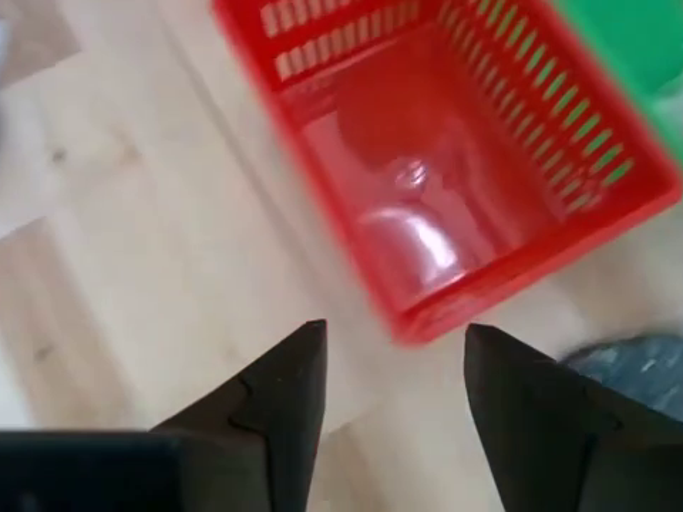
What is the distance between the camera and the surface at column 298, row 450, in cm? 7.6 centimeters
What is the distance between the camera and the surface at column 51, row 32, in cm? 24.3 centimeters
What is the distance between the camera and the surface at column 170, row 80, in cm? 23.3 centimeters
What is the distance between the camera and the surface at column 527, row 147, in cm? 20.8 centimeters
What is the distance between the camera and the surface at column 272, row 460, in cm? 6.1 centimeters
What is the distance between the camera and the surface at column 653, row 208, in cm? 14.1 centimeters
